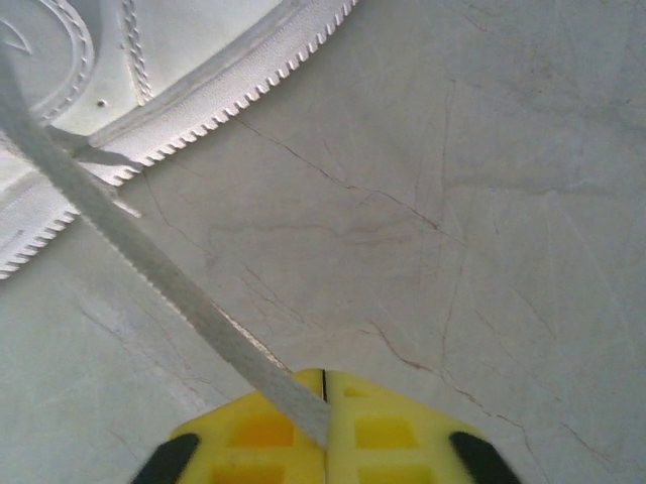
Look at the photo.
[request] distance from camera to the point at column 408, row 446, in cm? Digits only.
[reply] 7.0
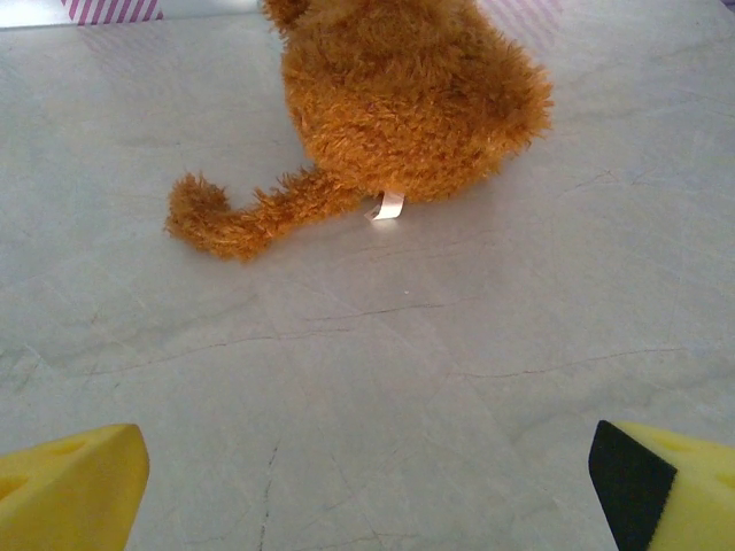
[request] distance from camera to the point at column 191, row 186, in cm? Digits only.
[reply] 22.5
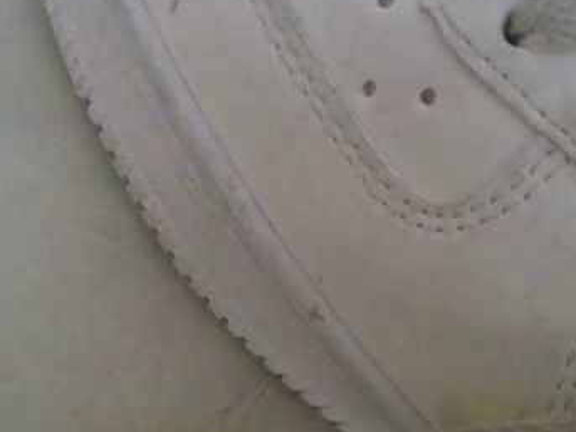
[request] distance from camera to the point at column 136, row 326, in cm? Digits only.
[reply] 11.2
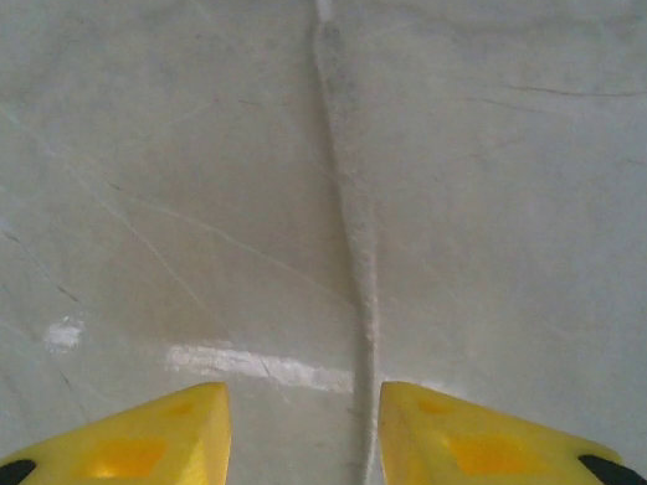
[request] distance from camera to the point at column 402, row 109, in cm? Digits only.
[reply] 9.7
